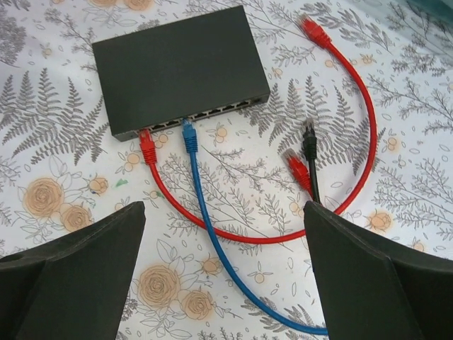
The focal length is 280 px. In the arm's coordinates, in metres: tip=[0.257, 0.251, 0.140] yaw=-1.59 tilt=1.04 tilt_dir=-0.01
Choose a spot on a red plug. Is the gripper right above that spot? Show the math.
Red plug: pixel (313, 31)
Spot straight below the gripper: (227, 214)
Offset right in the image ≈ 0.092 m
Offset up in the image ≈ 0.193 m
Image right, in the arm's axes = (cos(yaw), sin(yaw)) = (cos(-1.59), sin(-1.59)) = (-0.019, -1.000)
Image up, in the arm's axes = (-sin(yaw), cos(yaw)) = (1.000, -0.019)
Move = offset right × image right + offset up × image up = 0.092 × (-0.019, -1.000) + 0.193 × (1.000, -0.019) = (0.191, -0.096) m
Goal = tip + move = (0.257, 0.251) + (0.191, -0.096) = (0.448, 0.155) m
Distance to move = √(0.191² + (-0.096)²) = 0.214 m
Lined up (within 0.02 m)? 0.214 ≥ 0.02, so no
